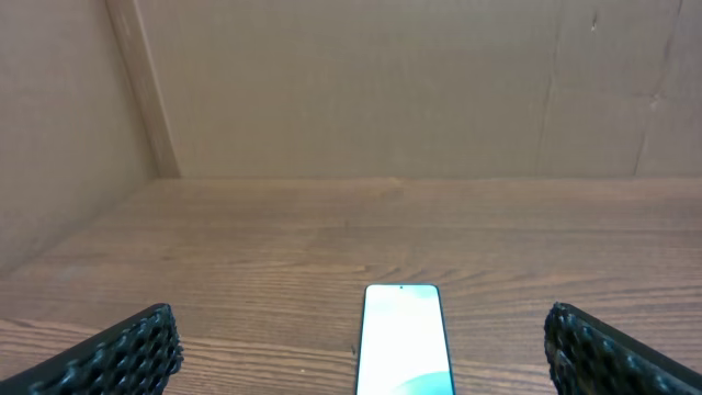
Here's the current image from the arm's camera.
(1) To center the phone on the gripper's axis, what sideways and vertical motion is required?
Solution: 4.3 cm right and 17.4 cm down should do it.
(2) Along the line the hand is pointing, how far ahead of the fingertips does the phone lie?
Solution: Approximately 13.9 cm.
